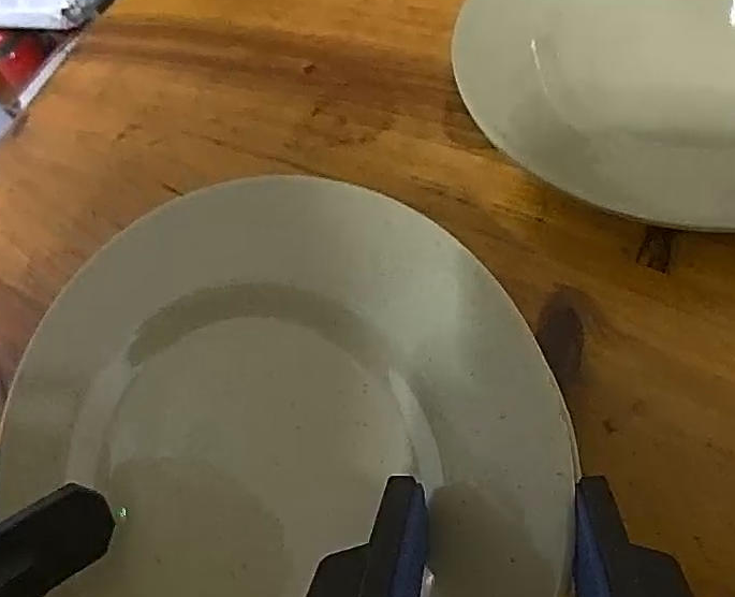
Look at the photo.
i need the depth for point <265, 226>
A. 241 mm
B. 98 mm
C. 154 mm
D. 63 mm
C
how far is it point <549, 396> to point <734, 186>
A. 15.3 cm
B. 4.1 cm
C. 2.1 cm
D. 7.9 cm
D
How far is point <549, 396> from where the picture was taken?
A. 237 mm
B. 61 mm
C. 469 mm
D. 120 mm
D
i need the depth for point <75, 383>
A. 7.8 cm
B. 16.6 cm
B
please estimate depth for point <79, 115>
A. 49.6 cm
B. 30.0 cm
B
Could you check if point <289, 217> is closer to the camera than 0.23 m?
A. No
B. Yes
B
